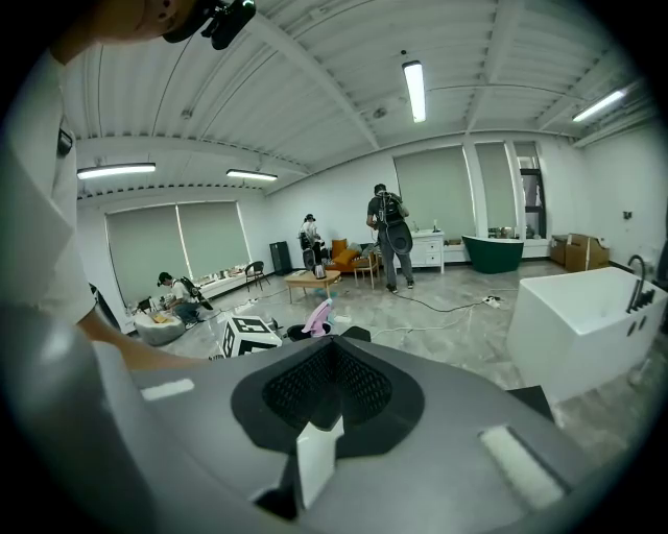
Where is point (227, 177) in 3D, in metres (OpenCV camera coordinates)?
(-2.682, -2.154, 3.235)

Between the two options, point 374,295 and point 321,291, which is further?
point 321,291

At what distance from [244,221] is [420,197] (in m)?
4.88

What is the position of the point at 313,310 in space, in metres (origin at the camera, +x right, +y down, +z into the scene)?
(-0.310, 0.720, 2.350)

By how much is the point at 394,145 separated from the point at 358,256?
8.475 ft

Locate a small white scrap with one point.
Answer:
(313,459)

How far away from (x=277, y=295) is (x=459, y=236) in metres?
4.21

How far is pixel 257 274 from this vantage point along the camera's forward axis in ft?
13.39

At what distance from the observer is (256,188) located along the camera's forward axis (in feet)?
15.00

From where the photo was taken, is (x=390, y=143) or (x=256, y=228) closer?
(x=390, y=143)

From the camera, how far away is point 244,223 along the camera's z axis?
4433 mm

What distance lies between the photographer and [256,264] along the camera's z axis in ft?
13.43

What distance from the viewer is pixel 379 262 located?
3438 millimetres

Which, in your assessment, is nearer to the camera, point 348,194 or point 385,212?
point 385,212

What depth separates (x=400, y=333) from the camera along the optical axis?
58.93 inches

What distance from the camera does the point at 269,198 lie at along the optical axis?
496.9 cm

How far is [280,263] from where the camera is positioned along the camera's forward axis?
4958 millimetres

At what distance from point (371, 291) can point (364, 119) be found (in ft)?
9.75
